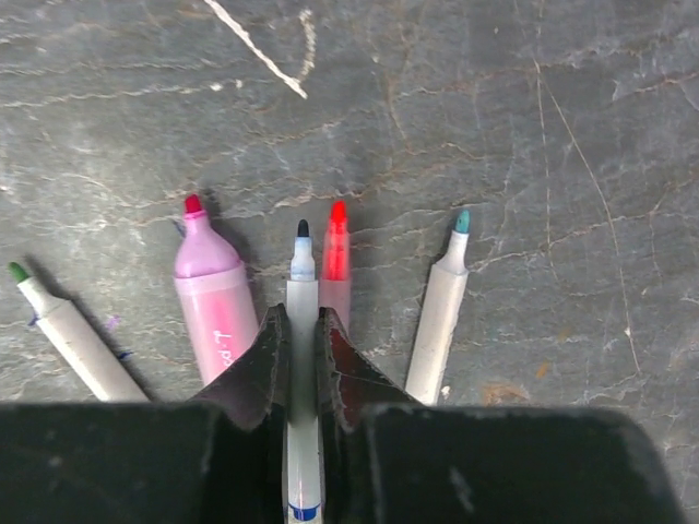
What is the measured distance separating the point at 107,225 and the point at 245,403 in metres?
0.107

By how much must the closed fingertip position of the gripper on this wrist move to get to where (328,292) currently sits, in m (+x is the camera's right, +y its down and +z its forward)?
(0.006, -0.007, 0.011)

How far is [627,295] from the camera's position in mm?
184

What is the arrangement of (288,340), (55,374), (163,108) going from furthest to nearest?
(55,374)
(163,108)
(288,340)

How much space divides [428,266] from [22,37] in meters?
0.149

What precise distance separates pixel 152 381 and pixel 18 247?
67 millimetres

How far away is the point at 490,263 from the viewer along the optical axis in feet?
0.570

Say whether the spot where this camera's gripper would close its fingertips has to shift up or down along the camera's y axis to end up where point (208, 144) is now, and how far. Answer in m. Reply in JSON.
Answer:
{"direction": "up", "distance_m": 0.055}

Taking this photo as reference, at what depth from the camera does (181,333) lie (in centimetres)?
16.8

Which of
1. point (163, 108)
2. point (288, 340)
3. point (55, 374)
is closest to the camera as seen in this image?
point (288, 340)

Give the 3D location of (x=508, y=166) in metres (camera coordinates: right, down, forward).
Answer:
(0.053, -0.032, 0.164)

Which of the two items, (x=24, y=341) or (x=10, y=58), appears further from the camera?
(x=24, y=341)

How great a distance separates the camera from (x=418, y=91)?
0.153m

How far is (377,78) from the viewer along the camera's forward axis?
0.492 feet

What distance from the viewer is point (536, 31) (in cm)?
15.2

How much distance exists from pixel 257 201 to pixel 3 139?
0.273 feet

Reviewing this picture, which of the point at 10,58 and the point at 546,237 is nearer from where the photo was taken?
the point at 10,58

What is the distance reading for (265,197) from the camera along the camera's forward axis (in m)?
0.157

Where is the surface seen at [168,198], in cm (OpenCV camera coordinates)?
(-6.0, -2.1, 15.3)

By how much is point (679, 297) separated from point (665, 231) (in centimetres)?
2.8

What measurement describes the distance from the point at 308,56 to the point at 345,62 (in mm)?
12

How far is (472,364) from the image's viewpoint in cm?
18.5

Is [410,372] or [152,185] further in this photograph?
[410,372]

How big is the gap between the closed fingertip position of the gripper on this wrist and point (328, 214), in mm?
36

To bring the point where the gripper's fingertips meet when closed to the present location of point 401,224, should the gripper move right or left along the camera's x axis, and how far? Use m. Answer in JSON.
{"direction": "right", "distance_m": 0.031}

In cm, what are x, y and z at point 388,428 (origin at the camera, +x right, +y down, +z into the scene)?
(0.3, 1.4, 3.9)

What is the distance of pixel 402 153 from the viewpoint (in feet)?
0.519
